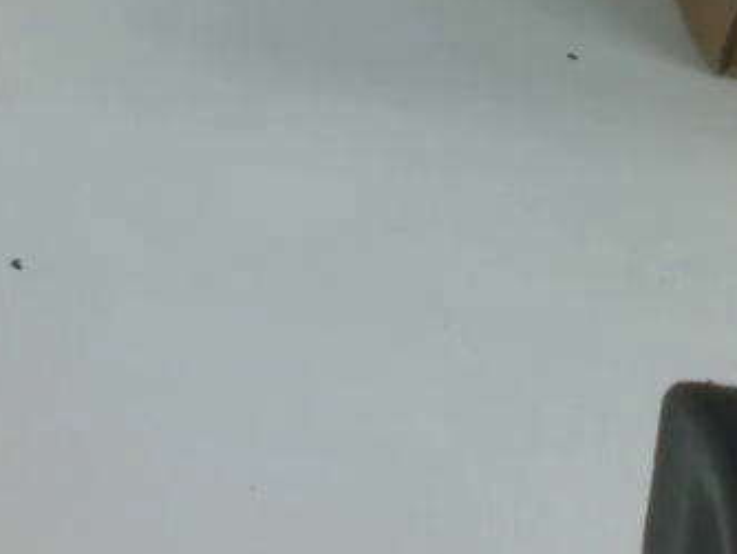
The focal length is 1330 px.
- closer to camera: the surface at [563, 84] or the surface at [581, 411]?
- Measured from the camera, the closer of the surface at [563, 84] and the surface at [581, 411] is the surface at [581, 411].
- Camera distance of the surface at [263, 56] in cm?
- The estimated depth of the surface at [263, 56] from the camera is 33.7cm.
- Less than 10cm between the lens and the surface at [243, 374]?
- no
